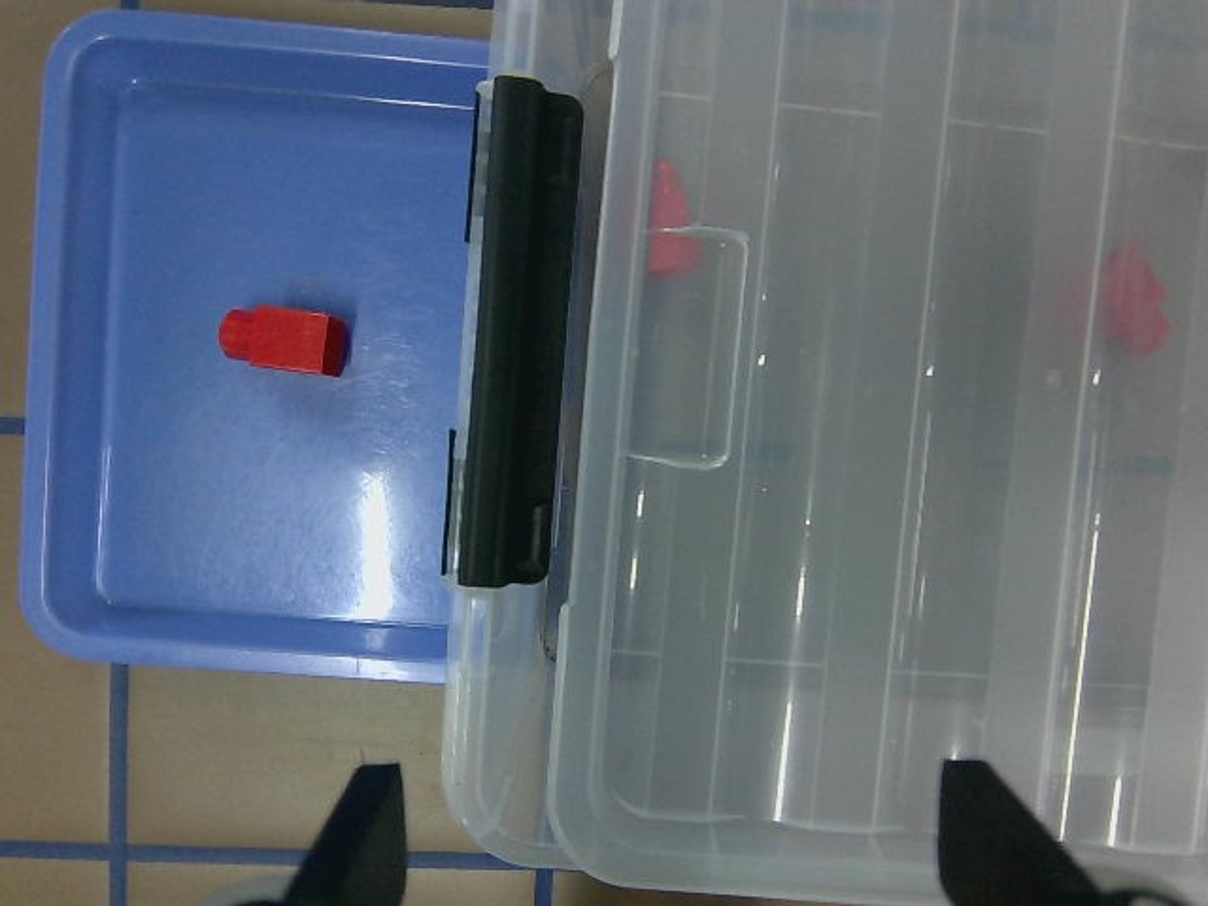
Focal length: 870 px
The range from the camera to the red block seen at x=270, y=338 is 44.5 cm.
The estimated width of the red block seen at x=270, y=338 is 3.1 cm.
